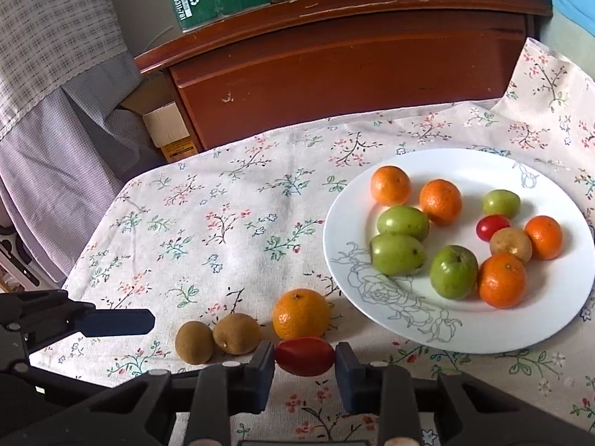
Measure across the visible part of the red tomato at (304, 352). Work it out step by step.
True size ≈ 1.6 cm
Edge pixels: (304, 337), (304, 376)
Size in the image = 376 − 337 = 39 px
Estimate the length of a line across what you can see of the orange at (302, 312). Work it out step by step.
True size ≈ 3.4 cm
Edge pixels: (272, 316), (330, 310)
Size in the image = √((330 − 272)² + (316 − 310)²) = 58 px
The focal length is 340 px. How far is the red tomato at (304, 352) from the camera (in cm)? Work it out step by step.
Distance = focal length × true size ÷ size in the image = 340 × 1.6 ÷ 39 = 13.9 cm
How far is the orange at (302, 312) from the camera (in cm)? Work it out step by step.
Distance = focal length × true size ÷ size in the image = 340 × 3.4 ÷ 58 = 19.9 cm
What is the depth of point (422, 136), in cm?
32.8
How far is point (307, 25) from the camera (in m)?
0.286
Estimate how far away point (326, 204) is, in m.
0.289
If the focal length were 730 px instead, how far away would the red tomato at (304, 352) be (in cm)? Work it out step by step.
Distance = focal length × true size ÷ size in the image = 730 × 1.6 ÷ 39 = 29.9 cm
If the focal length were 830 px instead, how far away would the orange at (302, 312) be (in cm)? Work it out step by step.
Distance = focal length × true size ÷ size in the image = 830 × 3.4 ÷ 58 = 48.7 cm
